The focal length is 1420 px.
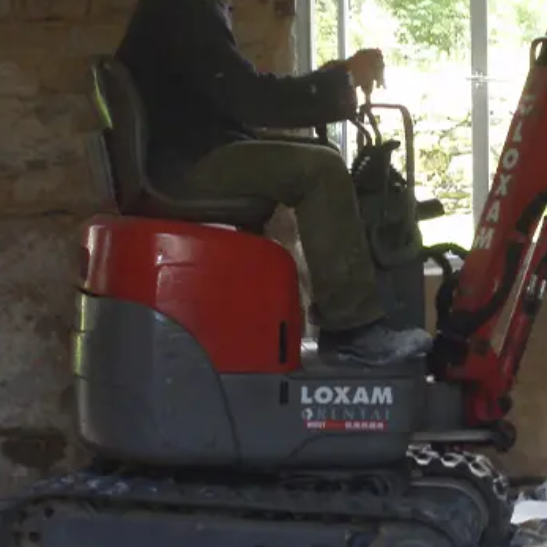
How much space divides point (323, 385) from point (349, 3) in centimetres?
218

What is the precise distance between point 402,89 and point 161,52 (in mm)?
1658

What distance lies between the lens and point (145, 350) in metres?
3.89

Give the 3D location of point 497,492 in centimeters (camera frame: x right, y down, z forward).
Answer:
(67, 65, 418)

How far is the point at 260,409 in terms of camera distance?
153 inches

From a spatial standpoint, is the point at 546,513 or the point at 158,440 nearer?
the point at 158,440

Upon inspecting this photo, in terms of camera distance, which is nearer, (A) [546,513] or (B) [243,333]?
(B) [243,333]

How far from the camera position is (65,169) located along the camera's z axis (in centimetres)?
538

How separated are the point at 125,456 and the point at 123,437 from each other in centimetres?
7

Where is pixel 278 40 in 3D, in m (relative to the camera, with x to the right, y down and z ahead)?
(0.02, -0.85, 5.26)

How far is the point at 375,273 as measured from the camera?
13.6 feet

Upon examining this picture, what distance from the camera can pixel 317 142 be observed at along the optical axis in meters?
4.23

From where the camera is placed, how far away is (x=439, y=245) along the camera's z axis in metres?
4.37

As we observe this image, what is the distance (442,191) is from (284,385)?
191 centimetres

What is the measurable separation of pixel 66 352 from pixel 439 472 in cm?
180

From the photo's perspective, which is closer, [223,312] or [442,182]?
[223,312]

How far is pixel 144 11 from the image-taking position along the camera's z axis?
4085mm

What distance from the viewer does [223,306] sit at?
152 inches

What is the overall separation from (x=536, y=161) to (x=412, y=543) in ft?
4.18

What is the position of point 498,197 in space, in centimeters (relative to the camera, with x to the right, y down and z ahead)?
(69, -23, 433)

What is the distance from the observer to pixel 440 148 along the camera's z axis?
18.2 feet
